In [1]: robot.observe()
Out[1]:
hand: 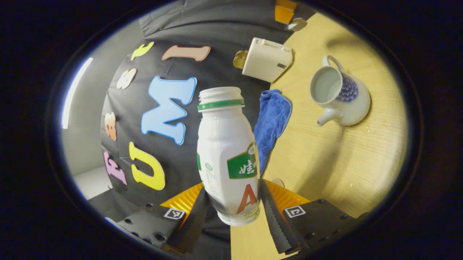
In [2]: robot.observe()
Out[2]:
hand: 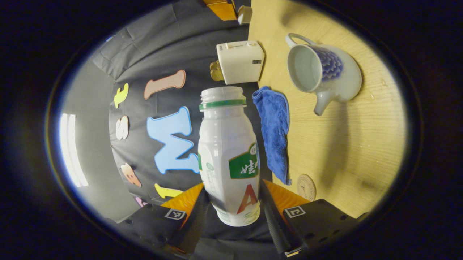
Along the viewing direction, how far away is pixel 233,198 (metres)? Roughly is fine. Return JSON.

{"value_m": 0.09}

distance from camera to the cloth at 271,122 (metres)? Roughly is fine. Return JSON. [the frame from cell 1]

{"value_m": 0.40}

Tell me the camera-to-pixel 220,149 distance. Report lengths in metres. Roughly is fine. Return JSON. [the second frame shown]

{"value_m": 0.09}

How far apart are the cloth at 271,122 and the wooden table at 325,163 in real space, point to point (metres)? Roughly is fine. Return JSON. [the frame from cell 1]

{"value_m": 0.27}

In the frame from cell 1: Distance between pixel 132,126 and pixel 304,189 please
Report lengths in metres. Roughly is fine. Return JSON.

{"value_m": 0.88}

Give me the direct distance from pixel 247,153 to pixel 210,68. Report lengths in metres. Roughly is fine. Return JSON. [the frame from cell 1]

{"value_m": 0.63}

